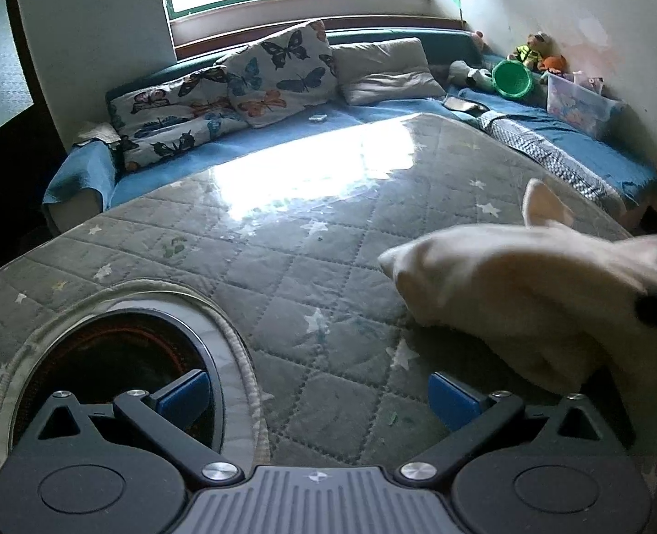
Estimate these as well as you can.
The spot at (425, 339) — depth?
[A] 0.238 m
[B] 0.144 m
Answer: A
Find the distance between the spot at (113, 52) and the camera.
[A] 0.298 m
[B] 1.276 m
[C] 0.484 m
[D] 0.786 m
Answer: B
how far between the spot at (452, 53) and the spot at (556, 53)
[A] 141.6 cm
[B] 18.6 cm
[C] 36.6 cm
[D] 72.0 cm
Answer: D
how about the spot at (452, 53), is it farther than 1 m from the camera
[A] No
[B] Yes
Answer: B
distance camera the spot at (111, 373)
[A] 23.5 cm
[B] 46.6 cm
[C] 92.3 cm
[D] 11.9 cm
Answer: A
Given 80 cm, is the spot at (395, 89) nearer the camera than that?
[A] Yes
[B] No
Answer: B
